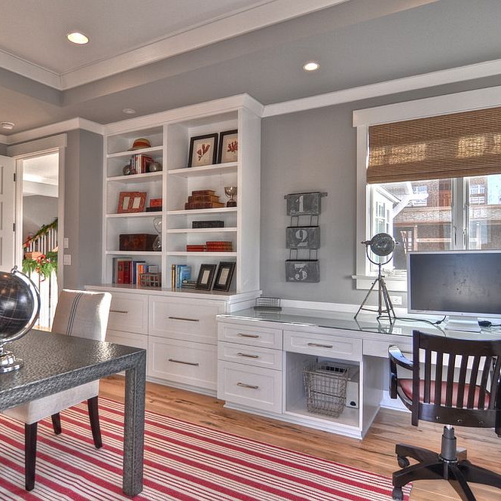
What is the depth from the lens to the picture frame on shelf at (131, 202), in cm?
434.0
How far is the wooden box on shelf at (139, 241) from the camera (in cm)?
421.5
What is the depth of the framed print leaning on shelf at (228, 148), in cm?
375.6
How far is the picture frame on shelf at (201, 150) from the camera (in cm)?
389.3
